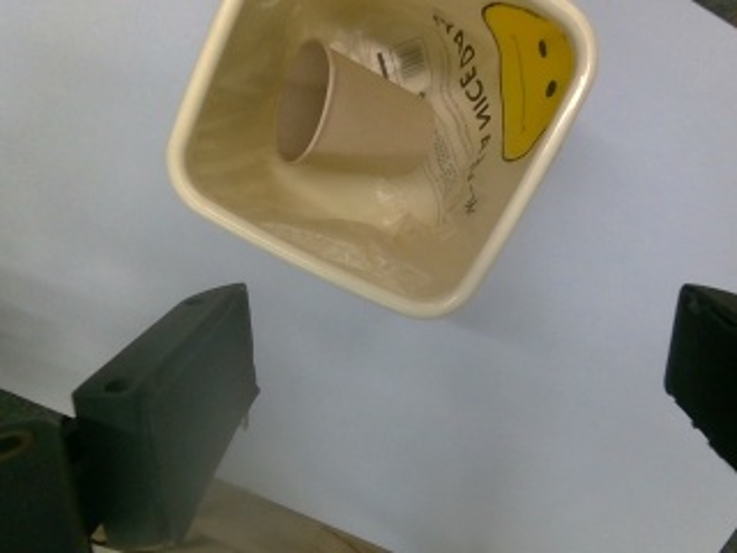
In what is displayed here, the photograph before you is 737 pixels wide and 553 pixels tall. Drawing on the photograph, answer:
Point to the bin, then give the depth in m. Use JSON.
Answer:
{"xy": [213, 173], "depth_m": 0.264}

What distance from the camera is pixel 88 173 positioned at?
1.258ft

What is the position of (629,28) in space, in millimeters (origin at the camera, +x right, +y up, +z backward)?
(186, 176, -337)

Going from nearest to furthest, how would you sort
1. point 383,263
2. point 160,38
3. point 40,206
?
point 383,263 < point 160,38 < point 40,206

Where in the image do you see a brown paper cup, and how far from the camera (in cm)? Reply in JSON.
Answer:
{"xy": [353, 111], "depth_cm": 28.3}

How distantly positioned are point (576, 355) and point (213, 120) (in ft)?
1.028

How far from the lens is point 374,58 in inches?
13.46

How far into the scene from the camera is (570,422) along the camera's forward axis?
1.319ft

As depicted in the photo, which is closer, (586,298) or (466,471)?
(586,298)

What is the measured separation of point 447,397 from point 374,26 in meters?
0.281

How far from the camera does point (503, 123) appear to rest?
28.8 centimetres

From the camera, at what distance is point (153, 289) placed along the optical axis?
0.399 metres

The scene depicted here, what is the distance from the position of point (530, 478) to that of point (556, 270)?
180 mm

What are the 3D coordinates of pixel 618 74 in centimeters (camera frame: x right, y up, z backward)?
(18.1, 14.6, -34.5)

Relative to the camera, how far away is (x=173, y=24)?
35.6 cm

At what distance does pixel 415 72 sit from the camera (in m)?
0.340

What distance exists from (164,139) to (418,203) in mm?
188

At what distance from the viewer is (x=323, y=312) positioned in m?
0.396

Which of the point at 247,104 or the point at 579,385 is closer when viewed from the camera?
the point at 247,104
